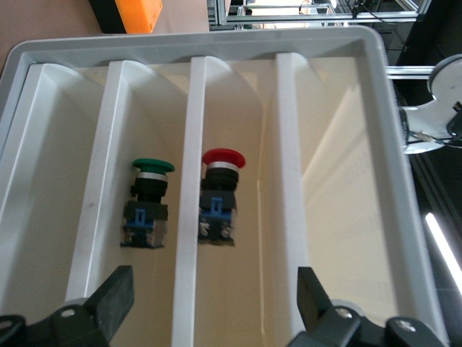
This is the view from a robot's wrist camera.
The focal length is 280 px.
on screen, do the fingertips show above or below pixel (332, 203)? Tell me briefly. The fingertips appear below pixel (332, 203) in the image.
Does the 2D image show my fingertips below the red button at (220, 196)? Yes.
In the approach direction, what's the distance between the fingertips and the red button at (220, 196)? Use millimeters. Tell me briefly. 67 millimeters forward.
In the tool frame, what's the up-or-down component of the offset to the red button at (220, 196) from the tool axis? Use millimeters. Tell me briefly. It's 41 millimeters up.
